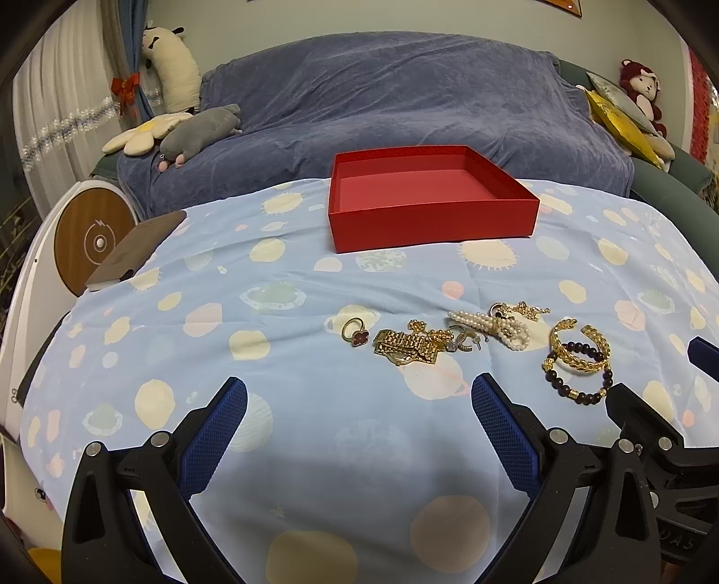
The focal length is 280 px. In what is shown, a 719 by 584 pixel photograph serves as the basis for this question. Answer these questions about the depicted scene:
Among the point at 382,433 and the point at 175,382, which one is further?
the point at 175,382

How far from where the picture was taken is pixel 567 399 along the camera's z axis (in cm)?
15.2

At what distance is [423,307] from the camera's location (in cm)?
22.8

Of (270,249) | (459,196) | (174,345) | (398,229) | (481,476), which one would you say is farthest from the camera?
(459,196)

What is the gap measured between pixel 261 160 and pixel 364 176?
563mm

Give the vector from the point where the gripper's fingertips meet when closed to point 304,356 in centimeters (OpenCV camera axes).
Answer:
(-4.3, 0.6, 7.6)

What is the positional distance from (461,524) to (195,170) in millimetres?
1176

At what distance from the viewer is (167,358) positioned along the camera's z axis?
0.213 metres

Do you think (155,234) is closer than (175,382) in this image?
No

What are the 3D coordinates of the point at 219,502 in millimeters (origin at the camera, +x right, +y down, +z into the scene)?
(-90, 127, 126)

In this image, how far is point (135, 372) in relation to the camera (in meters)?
0.201

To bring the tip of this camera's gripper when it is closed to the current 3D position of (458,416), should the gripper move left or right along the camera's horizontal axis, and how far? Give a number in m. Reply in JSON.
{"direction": "right", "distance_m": 0.062}

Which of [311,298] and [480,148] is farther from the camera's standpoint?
[480,148]

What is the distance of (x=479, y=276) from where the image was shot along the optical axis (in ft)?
0.817

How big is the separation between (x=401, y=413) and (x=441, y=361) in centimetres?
5.0

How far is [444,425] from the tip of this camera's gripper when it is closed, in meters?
0.073

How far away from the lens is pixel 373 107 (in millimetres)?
972

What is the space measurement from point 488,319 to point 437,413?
0.083 meters

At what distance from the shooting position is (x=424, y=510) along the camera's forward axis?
12.1 cm

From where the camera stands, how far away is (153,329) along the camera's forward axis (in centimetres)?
24.3

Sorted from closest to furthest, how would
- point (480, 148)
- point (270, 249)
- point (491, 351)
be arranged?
point (491, 351)
point (270, 249)
point (480, 148)

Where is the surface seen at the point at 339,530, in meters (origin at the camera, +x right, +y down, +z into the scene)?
(-0.012, 0.127, 0.116)

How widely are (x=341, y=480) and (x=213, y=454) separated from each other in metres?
0.092

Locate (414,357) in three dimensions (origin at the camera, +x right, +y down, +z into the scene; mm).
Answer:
(39, 40, 196)

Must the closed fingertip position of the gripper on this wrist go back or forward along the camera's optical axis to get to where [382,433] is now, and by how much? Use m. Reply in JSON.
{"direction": "forward", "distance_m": 0.028}

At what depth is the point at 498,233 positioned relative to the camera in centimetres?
28.6

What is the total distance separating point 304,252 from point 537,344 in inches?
9.90
